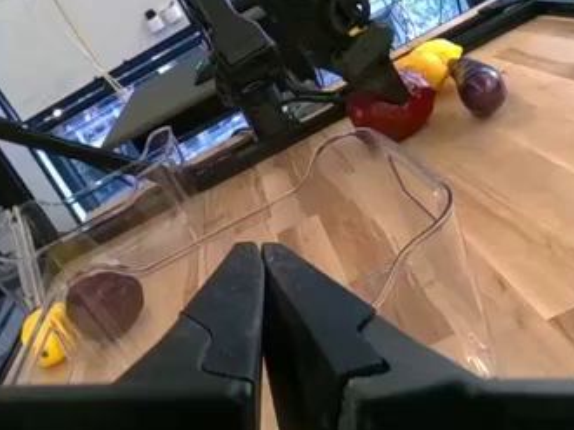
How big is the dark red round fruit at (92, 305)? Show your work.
Physical size ≈ 7.1 cm
Edges: (66, 305), (141, 305)
Apparent size = 141 − 66 = 75 px
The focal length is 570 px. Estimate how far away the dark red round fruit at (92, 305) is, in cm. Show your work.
Distance from the camera = focal length × physical size ÷ apparent size = 570 × 7.1 ÷ 75 = 54.0 cm
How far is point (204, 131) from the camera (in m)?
1.061
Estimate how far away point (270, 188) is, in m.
0.663
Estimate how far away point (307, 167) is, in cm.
66.5
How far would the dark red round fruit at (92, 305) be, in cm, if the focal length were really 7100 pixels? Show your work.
Distance from the camera = focal length × physical size ÷ apparent size = 7100 × 7.1 ÷ 75 = 672.1 cm
